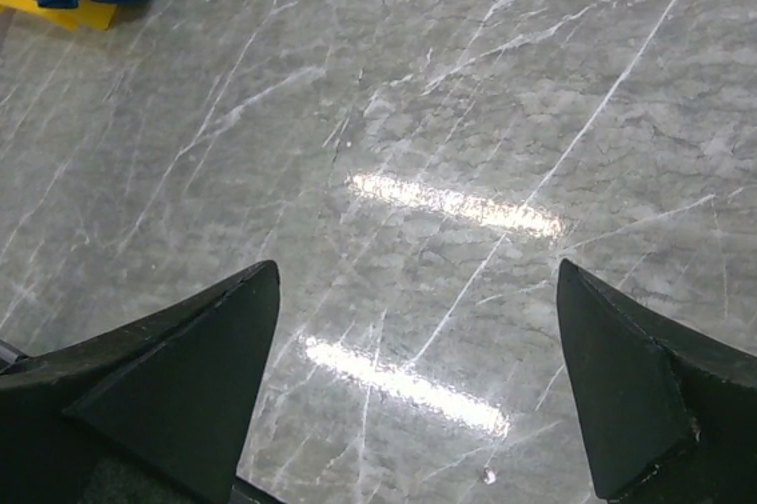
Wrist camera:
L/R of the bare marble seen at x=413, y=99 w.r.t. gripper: left
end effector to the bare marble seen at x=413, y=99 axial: 0.225 m
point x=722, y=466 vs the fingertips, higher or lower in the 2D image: lower
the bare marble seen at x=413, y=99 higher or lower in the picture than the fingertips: higher
